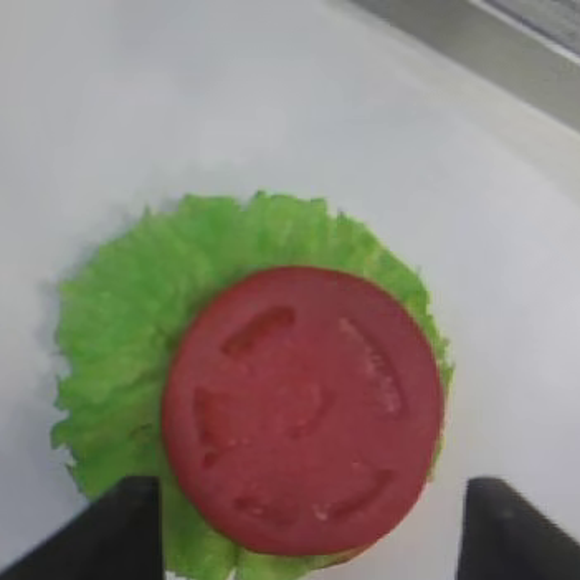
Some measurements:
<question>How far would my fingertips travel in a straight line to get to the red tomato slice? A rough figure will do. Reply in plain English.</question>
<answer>Distance from the fingertips to the red tomato slice: 10 centimeters.</answer>
